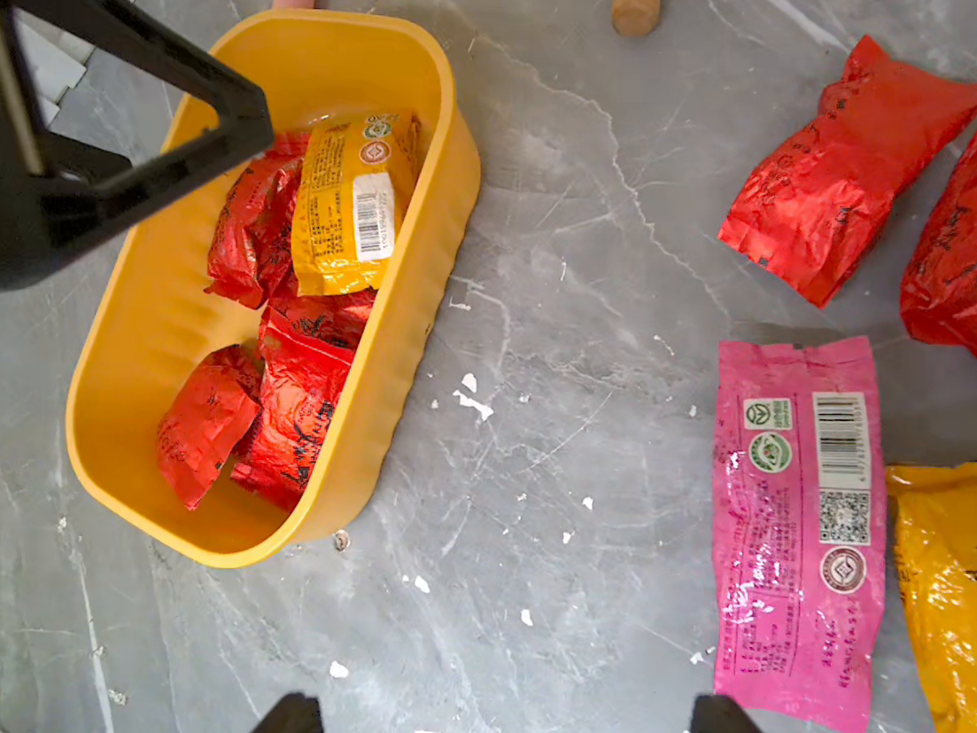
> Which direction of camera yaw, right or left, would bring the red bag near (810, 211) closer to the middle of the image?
right
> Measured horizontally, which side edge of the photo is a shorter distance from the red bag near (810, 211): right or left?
right
